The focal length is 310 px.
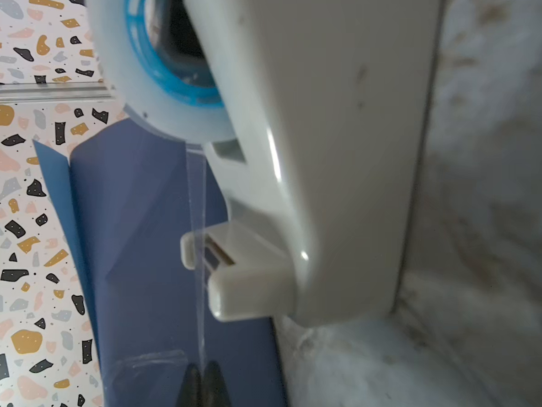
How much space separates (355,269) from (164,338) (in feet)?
0.27

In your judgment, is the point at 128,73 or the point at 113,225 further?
the point at 113,225

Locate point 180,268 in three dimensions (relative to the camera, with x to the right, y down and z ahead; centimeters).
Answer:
(-3.8, 2.5, 12.3)

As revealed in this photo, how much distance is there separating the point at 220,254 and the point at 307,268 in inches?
0.96

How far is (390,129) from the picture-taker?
69mm

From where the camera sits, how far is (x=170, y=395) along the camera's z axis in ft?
0.37

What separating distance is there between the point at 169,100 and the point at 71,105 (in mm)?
795

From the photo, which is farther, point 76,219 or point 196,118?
point 76,219

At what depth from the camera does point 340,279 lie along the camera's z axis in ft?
0.25

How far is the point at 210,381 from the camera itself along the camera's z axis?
8.1 centimetres

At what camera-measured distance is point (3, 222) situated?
59.5cm

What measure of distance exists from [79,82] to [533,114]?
81.7 centimetres

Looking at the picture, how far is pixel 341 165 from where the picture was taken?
0.07 meters

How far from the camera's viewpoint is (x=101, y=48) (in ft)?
0.18

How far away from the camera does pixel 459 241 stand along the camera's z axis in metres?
0.07

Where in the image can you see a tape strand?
(200, 292)

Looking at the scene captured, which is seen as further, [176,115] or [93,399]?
[93,399]

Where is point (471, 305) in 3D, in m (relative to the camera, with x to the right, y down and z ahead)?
(0.038, 0.019, 0.071)
